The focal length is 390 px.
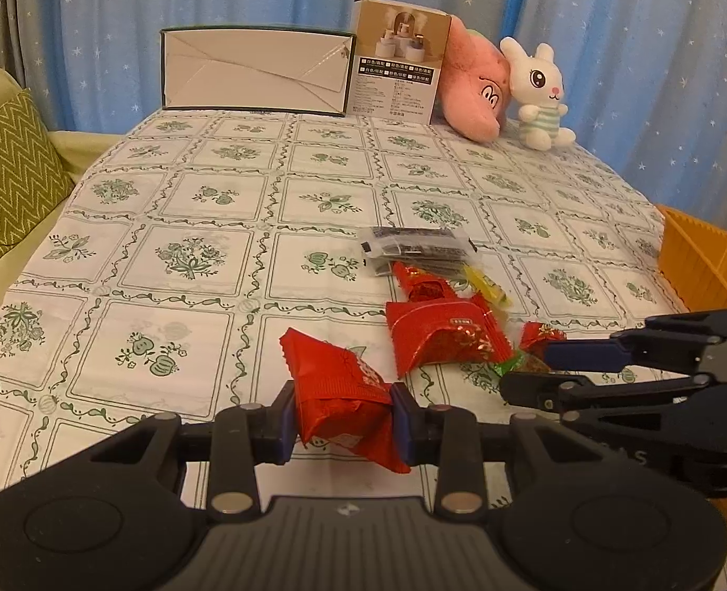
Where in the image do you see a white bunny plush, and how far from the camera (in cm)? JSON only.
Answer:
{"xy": [542, 97], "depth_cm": 51.5}

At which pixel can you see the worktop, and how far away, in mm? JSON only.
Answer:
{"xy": [190, 256], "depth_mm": 256}

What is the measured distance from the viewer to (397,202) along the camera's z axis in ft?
1.164

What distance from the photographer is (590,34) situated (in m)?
0.615

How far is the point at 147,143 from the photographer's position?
1.254 ft

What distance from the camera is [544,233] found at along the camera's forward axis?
36.5cm

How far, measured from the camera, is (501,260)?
0.315 meters

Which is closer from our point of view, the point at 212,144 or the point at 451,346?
the point at 451,346

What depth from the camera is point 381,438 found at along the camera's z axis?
5.37 inches

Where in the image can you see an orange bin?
[709, 262]

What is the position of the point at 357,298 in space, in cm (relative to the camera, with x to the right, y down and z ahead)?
(-0.4, 0.2, 25.1)

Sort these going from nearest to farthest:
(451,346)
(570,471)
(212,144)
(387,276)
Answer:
(570,471) → (451,346) → (387,276) → (212,144)

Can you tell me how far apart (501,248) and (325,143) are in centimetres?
23.7

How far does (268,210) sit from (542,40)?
0.707m

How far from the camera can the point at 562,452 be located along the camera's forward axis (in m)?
0.080

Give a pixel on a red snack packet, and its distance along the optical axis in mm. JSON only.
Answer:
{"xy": [341, 389], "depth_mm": 130}

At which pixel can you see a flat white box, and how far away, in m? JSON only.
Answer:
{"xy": [255, 76], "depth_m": 0.470}

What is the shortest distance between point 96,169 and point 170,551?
415mm

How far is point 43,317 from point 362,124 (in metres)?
0.453

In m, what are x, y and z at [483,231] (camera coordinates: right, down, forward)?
(0.110, -0.058, 0.346)

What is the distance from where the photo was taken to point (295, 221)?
30.7 centimetres

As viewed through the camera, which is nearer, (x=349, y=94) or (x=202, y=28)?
(x=202, y=28)

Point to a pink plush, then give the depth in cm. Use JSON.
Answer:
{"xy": [475, 93], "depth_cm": 52.3}
